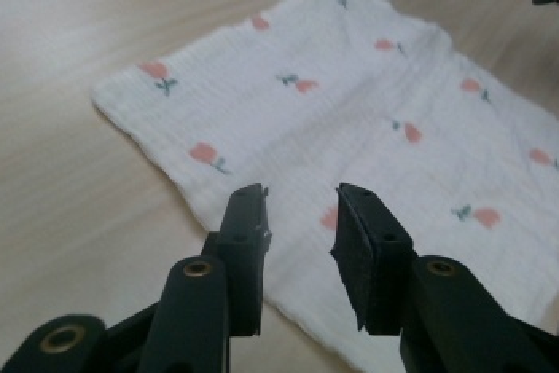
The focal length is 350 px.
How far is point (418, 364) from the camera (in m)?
0.065
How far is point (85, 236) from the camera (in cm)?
15.7
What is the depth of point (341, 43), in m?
0.282
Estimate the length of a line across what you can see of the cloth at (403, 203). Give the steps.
Real size ≈ 27.0 cm
Endpoints: (195, 43), (544, 311)
Apparent size = √((544 - 195)² + (311 - 43)²) = 440 px
